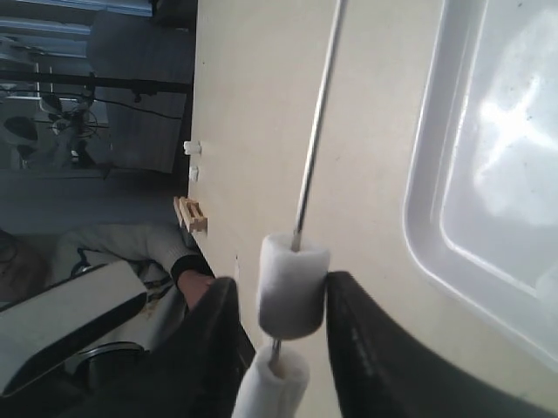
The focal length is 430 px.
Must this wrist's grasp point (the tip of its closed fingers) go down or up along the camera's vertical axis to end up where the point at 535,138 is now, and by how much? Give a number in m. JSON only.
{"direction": "up", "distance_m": 0.053}

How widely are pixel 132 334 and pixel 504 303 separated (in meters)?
1.08

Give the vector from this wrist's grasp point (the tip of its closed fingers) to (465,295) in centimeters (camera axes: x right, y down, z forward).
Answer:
(7.8, 1.1, 6.5)

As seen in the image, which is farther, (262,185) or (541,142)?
(262,185)

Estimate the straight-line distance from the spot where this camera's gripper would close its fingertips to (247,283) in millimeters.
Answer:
387

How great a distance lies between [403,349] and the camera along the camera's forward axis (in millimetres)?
78

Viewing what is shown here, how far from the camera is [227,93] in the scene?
0.61m

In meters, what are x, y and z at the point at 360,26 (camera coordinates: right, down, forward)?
(0.054, -0.107, 0.281)

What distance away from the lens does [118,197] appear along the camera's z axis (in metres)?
1.79

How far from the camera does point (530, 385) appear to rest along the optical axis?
0.16 metres

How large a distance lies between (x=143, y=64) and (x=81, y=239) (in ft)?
2.40

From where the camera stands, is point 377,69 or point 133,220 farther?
point 133,220

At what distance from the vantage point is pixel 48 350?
16.9 cm

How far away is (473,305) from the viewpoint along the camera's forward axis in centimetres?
18.0

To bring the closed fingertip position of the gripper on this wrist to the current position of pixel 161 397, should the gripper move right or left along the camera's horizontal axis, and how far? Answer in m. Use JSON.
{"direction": "left", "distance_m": 0.019}

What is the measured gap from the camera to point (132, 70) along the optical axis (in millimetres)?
1654

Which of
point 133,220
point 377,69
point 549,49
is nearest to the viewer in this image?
point 549,49

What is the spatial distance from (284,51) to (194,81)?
471mm

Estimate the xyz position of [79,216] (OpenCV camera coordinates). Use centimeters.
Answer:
(-70.3, 9.2, 153.7)

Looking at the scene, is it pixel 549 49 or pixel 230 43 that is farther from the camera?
pixel 230 43

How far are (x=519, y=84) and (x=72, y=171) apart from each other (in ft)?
7.66

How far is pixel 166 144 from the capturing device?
1.80 m

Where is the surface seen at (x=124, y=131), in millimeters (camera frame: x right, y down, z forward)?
(-632, -246, 1779)

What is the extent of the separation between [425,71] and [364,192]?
8.3cm

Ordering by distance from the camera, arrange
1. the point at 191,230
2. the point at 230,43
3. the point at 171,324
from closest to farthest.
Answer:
1. the point at 230,43
2. the point at 191,230
3. the point at 171,324

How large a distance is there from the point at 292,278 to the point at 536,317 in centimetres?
10.4

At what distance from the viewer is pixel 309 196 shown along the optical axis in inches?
13.72
